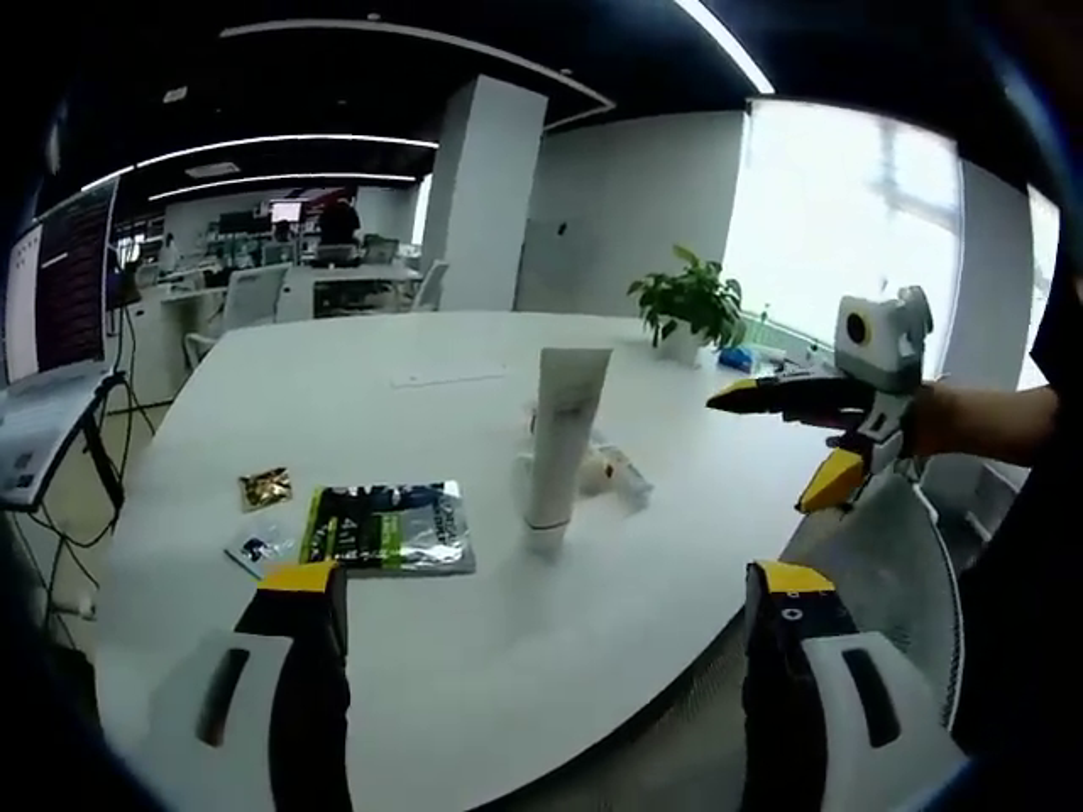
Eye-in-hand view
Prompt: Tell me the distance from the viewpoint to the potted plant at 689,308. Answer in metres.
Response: Around 0.987 metres.

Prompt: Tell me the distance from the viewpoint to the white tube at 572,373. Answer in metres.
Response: Around 0.246 metres.

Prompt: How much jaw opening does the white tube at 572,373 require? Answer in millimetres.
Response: Just about 42 millimetres.

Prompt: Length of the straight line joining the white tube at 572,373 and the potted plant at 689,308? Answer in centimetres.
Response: It's about 88.6 centimetres.

